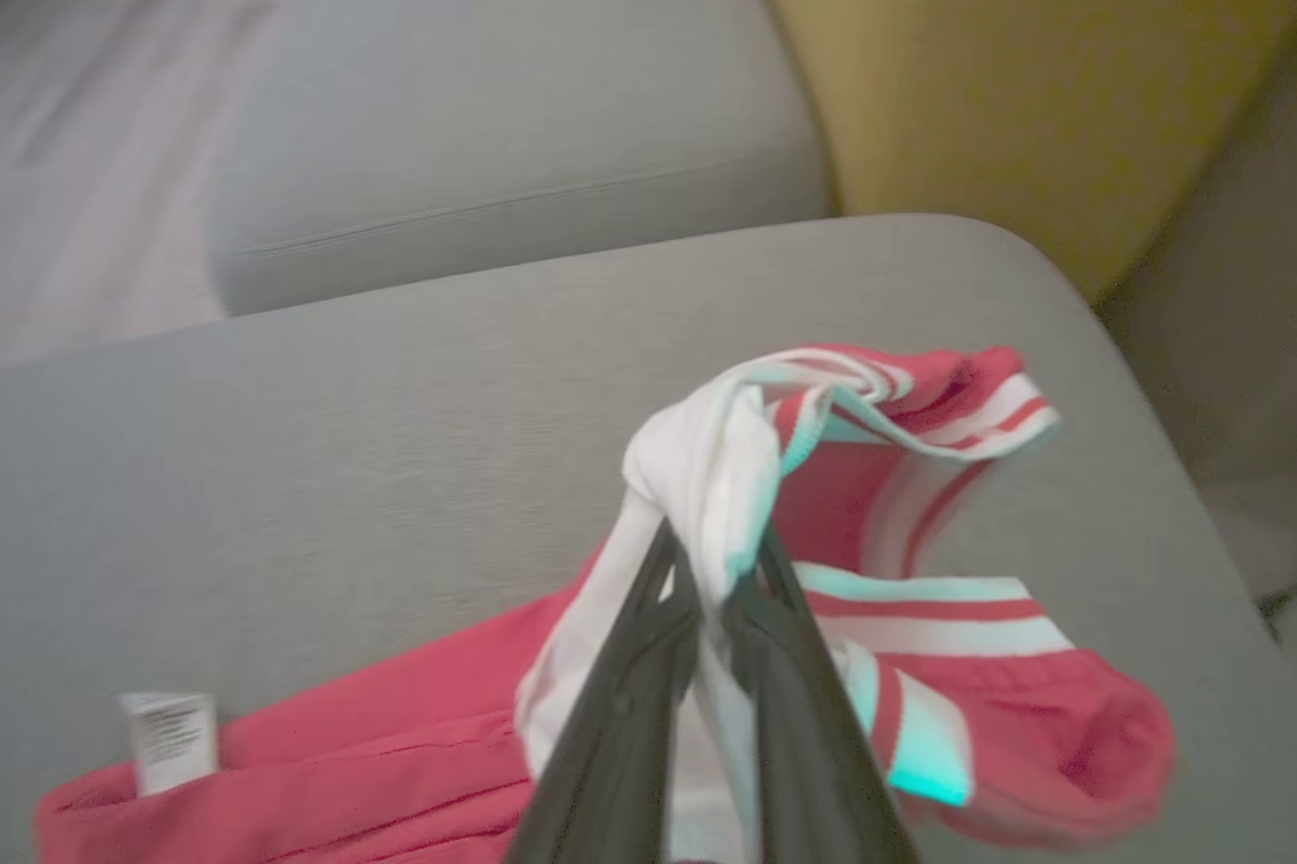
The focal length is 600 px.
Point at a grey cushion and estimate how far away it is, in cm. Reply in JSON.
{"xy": [482, 128], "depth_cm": 50.1}
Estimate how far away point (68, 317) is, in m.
1.018
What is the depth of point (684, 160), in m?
0.488
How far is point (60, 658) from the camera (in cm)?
27.5
